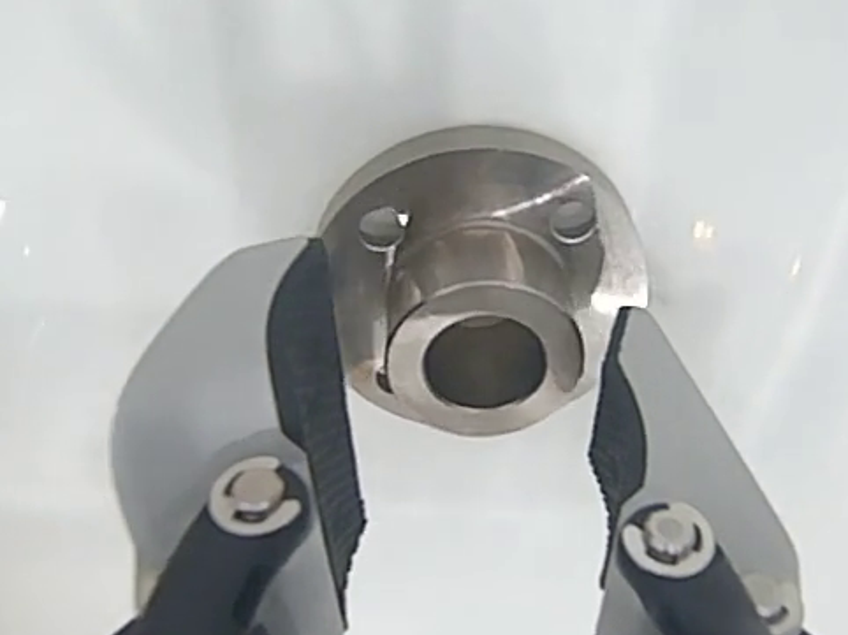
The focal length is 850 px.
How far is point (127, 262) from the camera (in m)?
0.14
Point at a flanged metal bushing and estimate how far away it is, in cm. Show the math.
Location: (477, 356)
Opposite edges: (464, 128), (514, 430)
Size in pixels = sqrt((514 - 464)^2 + (430 - 128)^2) = 306 px
Physical size ≈ 4.8 cm
Depth = focal length * physical size / size in pixels = 850 * 4.8 / 306 = 13.3 cm
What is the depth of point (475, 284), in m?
0.12
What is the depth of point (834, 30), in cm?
12.5
